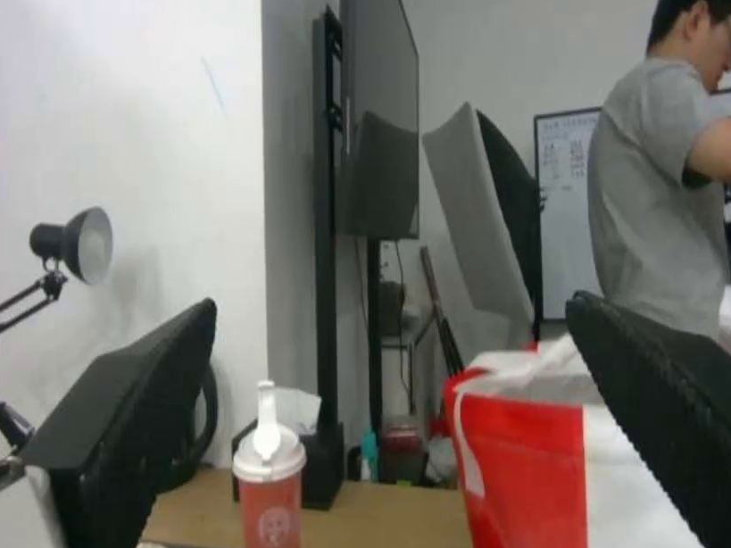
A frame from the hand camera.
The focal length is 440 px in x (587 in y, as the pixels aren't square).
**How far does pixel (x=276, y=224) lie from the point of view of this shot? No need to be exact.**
The distance from the camera to pixel (x=276, y=224) comes out to 1.0 metres.

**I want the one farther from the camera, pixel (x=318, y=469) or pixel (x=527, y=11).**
Between pixel (x=527, y=11) and pixel (x=318, y=469), the one that lies farther from the camera is pixel (x=527, y=11).

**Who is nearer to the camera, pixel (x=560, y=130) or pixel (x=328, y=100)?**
Looking at pixel (x=560, y=130) and pixel (x=328, y=100), what sits nearer the lens is pixel (x=328, y=100).

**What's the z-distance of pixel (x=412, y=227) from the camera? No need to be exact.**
The scene depth at pixel (x=412, y=227) is 1.6 metres.

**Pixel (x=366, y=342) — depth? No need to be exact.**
The camera sees pixel (x=366, y=342) at a depth of 1.6 metres.

